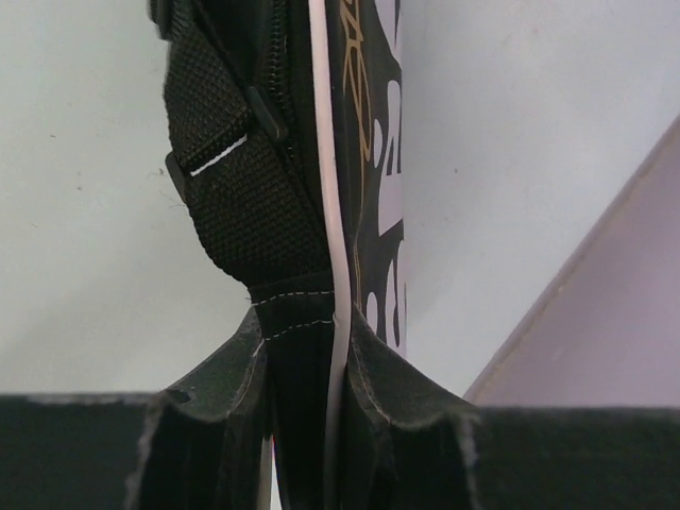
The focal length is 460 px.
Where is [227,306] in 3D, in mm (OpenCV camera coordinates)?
(-69, 32, 278)

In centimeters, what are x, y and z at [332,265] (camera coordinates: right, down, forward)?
(-0.2, 0.2, 9.0)

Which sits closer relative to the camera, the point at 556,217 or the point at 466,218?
the point at 466,218

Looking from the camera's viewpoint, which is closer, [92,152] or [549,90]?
[92,152]

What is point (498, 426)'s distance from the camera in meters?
0.033

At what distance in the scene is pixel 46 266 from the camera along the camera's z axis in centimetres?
23.0

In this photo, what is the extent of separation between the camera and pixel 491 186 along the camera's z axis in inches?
14.27

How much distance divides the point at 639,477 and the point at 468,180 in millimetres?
336

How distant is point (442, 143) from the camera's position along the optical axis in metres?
0.336

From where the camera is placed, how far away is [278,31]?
8.8 centimetres

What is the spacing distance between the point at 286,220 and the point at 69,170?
0.642 feet

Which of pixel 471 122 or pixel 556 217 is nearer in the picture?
pixel 471 122

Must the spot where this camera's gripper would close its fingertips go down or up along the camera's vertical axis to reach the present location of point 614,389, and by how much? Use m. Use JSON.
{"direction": "down", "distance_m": 0.088}

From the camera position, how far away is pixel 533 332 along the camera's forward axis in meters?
0.426

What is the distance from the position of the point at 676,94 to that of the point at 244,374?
1.732ft

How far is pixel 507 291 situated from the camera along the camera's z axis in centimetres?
38.5

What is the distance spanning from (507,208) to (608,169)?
12.4 centimetres

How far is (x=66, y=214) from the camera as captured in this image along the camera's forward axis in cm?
23.2

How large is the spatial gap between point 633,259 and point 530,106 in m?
0.183

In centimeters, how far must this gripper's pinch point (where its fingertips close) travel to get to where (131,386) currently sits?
16.6

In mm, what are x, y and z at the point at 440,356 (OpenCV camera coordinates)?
(77, 79, 361)

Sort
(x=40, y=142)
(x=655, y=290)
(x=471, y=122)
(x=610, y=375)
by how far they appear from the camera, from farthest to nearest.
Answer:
(x=655, y=290) > (x=610, y=375) > (x=471, y=122) > (x=40, y=142)

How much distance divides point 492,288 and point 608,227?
0.148m

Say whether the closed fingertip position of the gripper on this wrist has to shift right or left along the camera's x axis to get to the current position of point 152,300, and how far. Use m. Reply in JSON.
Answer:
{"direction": "left", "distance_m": 0.098}

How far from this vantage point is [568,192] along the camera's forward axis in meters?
0.403

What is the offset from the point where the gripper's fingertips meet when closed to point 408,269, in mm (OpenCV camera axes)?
(60, -7, 188)

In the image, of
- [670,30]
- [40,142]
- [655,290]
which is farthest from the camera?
[670,30]
